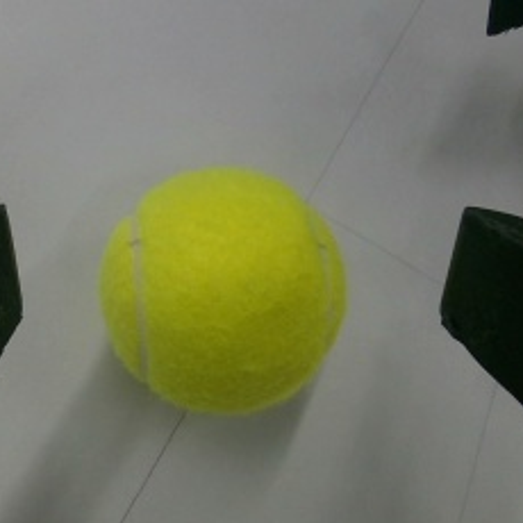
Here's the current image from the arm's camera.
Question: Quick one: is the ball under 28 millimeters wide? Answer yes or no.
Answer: no

